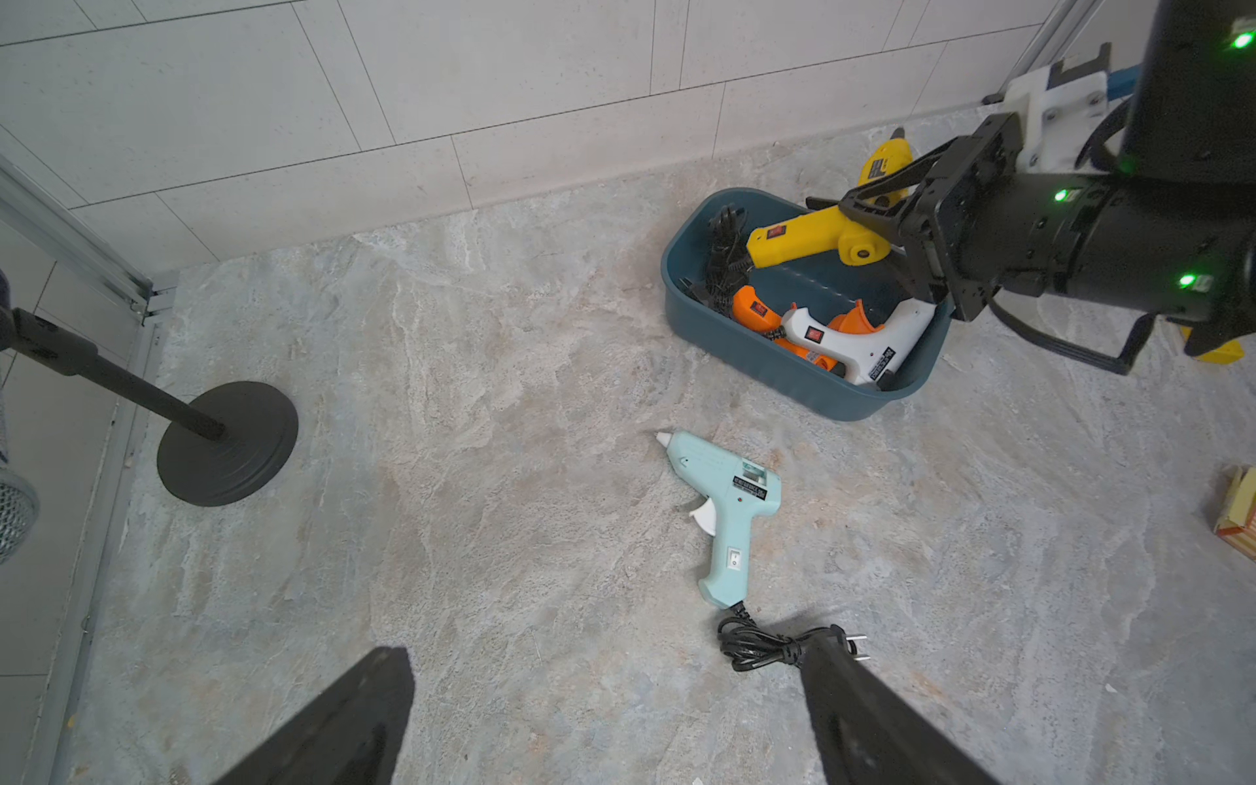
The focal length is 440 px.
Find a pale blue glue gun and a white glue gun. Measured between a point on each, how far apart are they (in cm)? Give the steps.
Pale blue glue gun: pixel (739, 486), depth: about 35.0 cm
White glue gun: pixel (874, 352), depth: about 38.0 cm
Gap in the image plane: about 16.3 cm
Depth gap = 38.0 - 35.0 = 3.0 cm
Total distance = sqrt(gap in the image plane^2 + depth gap^2) = sqrt(16.3^2 + 3.0^2) = 16.6 cm
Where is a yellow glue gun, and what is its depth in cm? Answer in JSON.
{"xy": [821, 230], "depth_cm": 36.1}
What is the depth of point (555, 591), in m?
0.34
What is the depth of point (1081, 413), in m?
0.40
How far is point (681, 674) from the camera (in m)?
0.32
